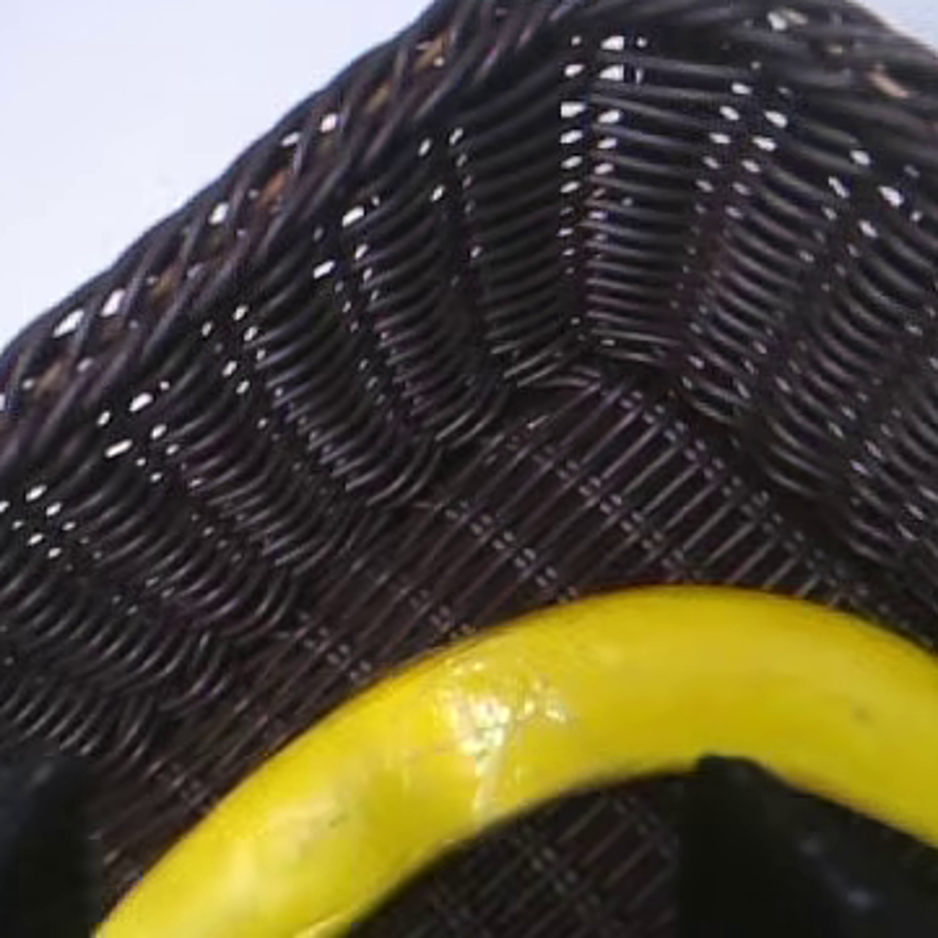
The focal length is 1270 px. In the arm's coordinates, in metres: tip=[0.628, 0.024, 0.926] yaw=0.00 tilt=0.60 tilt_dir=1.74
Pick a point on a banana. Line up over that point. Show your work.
Banana: at (884, 736)
Where the gripper would land: (439, 835)
Gap right in the image ≈ 0.075 m
Gap up in the image ≈ 0.018 m
Image right, in the arm's axes = (cos(yaw), sin(yaw)) = (cos(0.00), sin(0.00)) = (1.000, 0.000)
Image up, in the arm's axes = (-sin(yaw), cos(yaw)) = (0.000, 1.000)
Move = gap right * image right + gap up * image up = 0.075 * (1.000, 0.000) + 0.018 * (0.000, 1.000) = (0.075, 0.018) m
New position = tip + move = (0.628, 0.024) + (0.075, 0.018) = (0.703, 0.042) m
Distance to move = sqrt(0.075^2 + 0.018^2) = 0.077 m
Lined up already (within 0.02 m)? 0.077 >= 0.02, so no
